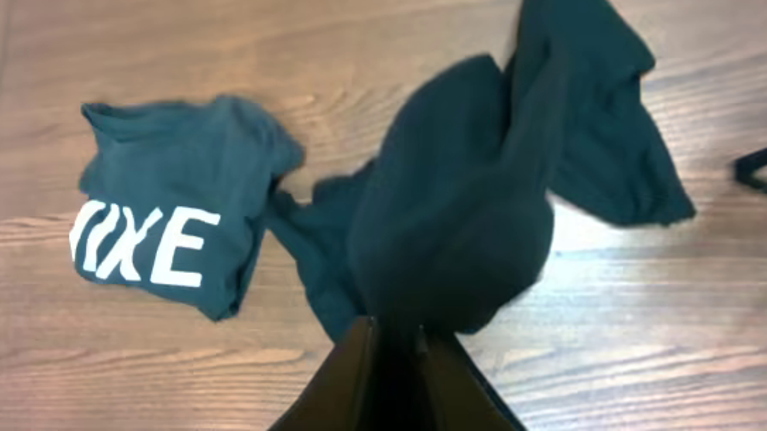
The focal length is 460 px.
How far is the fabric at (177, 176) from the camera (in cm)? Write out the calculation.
Actual size: about 21.1 cm
Endpoints: (143, 288), (200, 105)
Size in pixels = sqrt((200 - 143)^2 + (288 - 105)^2) = 192 px
Depth = focal length * actual size / size in pixels = 460 * 21.1 / 192 = 50.6 cm
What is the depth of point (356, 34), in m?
0.543
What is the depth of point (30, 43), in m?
0.646
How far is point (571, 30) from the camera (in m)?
0.466
